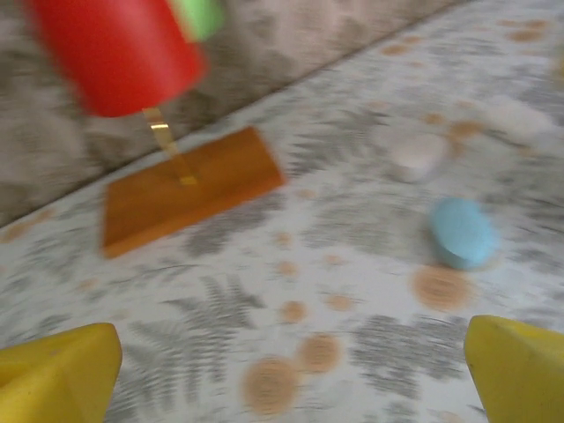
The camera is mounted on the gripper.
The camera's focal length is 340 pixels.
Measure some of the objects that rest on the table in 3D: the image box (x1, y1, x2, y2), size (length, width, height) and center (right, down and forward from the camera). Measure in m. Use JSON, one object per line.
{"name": "light blue oval object", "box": [430, 197, 499, 270], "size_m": [0.052, 0.049, 0.028], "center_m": [0.142, 0.021, 0.270]}

